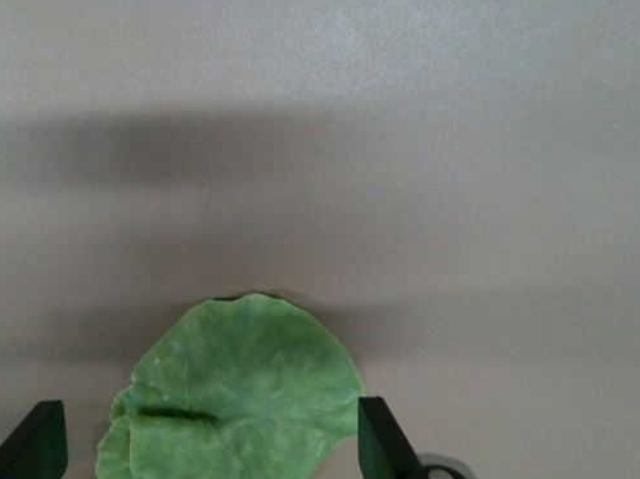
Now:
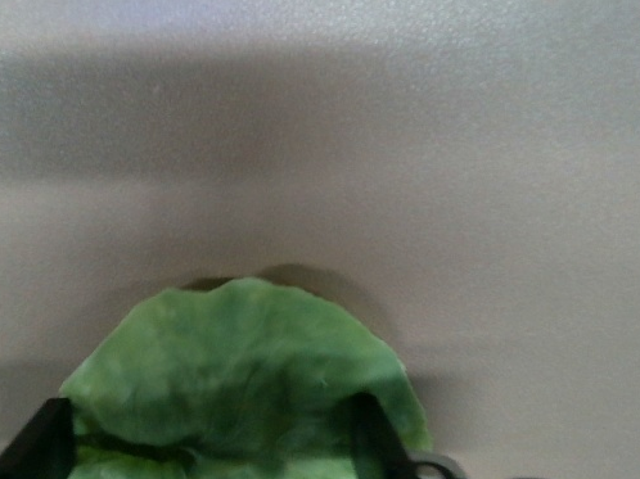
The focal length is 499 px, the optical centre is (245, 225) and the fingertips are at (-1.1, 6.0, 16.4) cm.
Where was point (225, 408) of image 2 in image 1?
[239, 381]
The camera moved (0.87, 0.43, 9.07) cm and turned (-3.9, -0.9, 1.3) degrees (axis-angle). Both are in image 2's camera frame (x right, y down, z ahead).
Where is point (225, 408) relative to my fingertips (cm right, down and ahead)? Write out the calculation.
Match in image 1: (239, 381)
Lens distortion: small
With the camera's turn undone = (239, 381) rotated by (3.9, 0.9, -1.3) degrees = (250, 344)
Shift in y = 344 - 408 = -64 px
Pixels from centre = 344 - 225 = 119 px
Depth = (focal length * move down - pixels from centre * move ahead) / shift = (499 * 0.43 - 119 * 9.07) / (-64) = (214.57 - 1079.33) / (-64) = -864.76 / (-64) = 13.5 cm
Right of the camera = (x - centre x) * depth / focal length = (225 - 245) * 13.5 / 499 = -0.5 cm
Down from the camera = (y - centre y) * depth / focal length = (408 - 225) * 13.5 / 499 = 5.0 cm
From the fingertips = (right, down, depth) - fingertips = (-0.5, 5.0, 13.5) - (-1.1, 6.0, 16.4) = (0.6, -1.0, -2.9) cm
Between the fingers? maybe
